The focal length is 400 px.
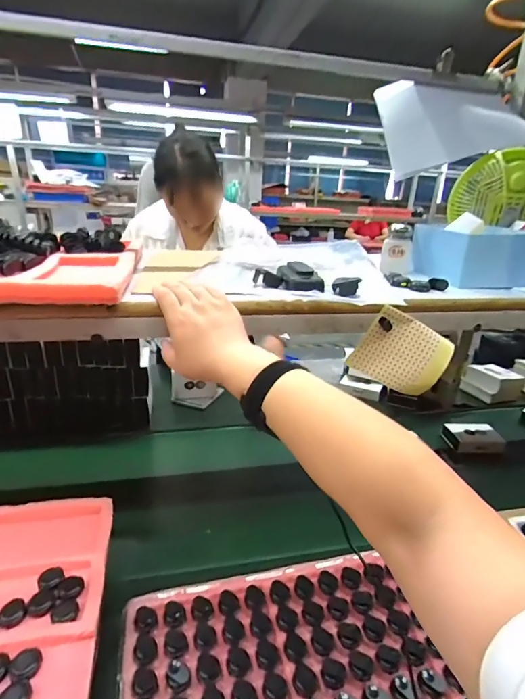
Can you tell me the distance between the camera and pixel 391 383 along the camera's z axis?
0.56m

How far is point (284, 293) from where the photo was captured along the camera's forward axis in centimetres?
51.3

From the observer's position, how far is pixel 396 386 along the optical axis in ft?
1.85

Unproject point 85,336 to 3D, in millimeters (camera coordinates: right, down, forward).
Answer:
(-206, -15, 462)

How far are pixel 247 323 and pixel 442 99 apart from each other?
713mm

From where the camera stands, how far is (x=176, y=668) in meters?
0.47

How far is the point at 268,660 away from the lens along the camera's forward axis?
50.1 cm

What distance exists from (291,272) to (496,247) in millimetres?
316

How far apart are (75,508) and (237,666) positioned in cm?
32.2

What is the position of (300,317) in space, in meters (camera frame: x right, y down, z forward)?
(0.048, -0.041, 0.503)

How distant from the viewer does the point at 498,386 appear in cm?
118.2

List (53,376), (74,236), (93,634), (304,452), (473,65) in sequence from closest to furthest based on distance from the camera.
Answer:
(304,452), (93,634), (74,236), (53,376), (473,65)

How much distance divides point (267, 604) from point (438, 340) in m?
0.44

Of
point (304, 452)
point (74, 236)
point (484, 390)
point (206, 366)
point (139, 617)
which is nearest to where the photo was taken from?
point (304, 452)

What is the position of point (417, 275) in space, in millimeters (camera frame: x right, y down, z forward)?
(292, -139, 747)

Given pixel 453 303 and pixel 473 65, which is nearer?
pixel 453 303

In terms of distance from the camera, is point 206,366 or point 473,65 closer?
point 206,366

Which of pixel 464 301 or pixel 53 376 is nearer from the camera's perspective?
pixel 464 301

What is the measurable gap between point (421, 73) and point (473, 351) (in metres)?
0.98

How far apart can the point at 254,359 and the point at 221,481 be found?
62.0 cm

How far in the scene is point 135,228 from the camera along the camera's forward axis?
47.12 inches

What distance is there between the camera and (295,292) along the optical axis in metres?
0.51

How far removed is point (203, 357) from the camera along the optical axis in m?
0.41
